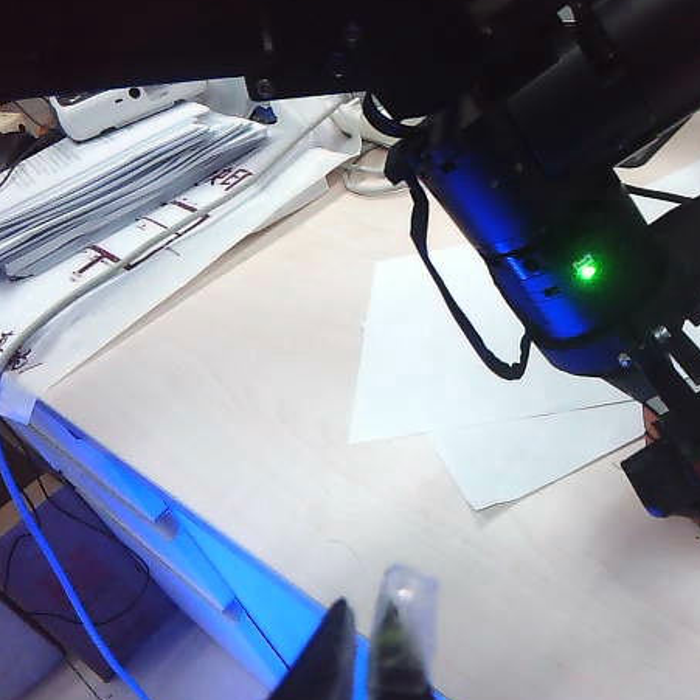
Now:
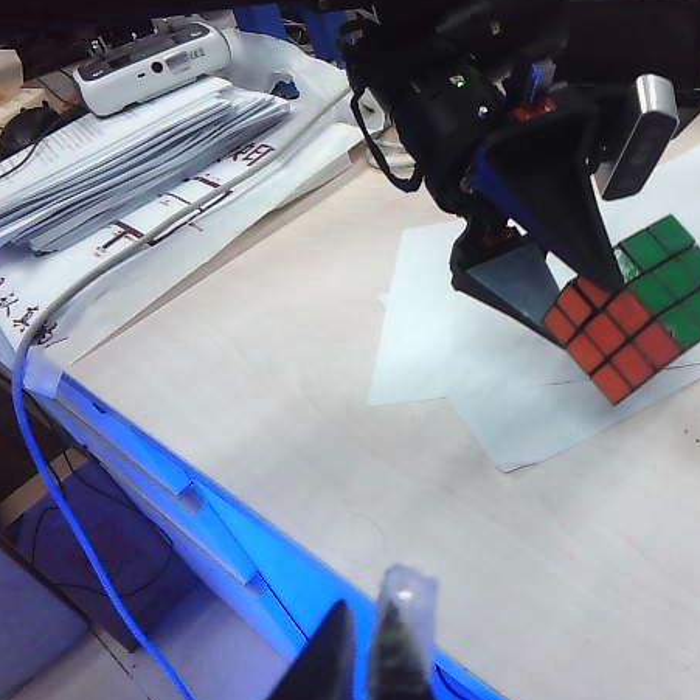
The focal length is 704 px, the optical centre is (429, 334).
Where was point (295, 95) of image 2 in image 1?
[273, 120]
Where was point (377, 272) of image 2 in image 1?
[354, 296]
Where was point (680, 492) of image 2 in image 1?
hidden
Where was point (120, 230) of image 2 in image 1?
[96, 255]
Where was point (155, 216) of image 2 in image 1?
[132, 241]
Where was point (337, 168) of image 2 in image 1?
[314, 192]
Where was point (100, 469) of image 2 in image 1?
[74, 495]
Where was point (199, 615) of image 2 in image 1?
[176, 643]
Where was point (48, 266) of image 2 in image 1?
[23, 291]
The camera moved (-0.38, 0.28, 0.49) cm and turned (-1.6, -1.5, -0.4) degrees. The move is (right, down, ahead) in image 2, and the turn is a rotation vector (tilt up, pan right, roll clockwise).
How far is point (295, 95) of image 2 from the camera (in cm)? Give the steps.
In image 1: (273, 120)
Lens distortion: small
Without the rotation = (273, 120) rotated by (1.6, 1.5, 0.4) degrees = (292, 99)
Parallax in y = 99 - 95 = 4 px, too small to triangulate
Depth by eye ≈ 84.7 cm
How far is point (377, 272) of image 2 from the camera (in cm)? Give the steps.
In image 1: (354, 296)
Lens distortion: small
Without the rotation = (354, 296) rotated by (1.6, 1.5, 0.4) degrees = (373, 276)
Parallax in x = 373 - 377 = -4 px, too small to triangulate
Depth by eye ≈ 56.8 cm
